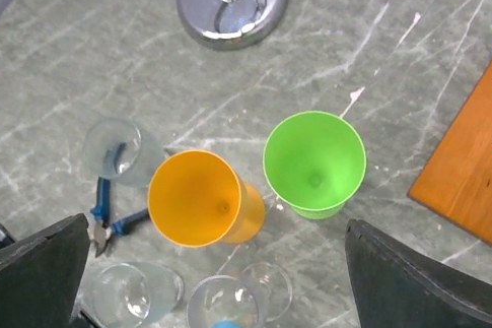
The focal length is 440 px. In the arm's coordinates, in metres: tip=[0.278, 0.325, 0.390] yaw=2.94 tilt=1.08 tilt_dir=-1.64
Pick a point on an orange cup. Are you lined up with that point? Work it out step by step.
Orange cup: pixel (206, 206)
Where the gripper would land, going straight down: (303, 248)
Gap right in the picture: about -0.092 m
Gap up in the picture: about 0.042 m
Picture right, in the arm's axes = (cos(yaw), sin(yaw)) = (cos(2.94), sin(2.94)) = (-0.980, 0.200)
Picture up, in the arm's axes = (-sin(yaw), cos(yaw)) = (-0.200, -0.980)
Move = gap right * picture right + gap up * picture up = -0.092 * (-0.980, 0.200) + 0.042 * (-0.200, -0.980) = (0.082, -0.060) m
New position = tip + move = (0.278, 0.325) + (0.082, -0.060) = (0.360, 0.265) m
Length of the move = sqrt(0.082^2 + (-0.060)^2) = 0.102 m
Lined up (within 0.02 m)? 0.102 >= 0.02, so no
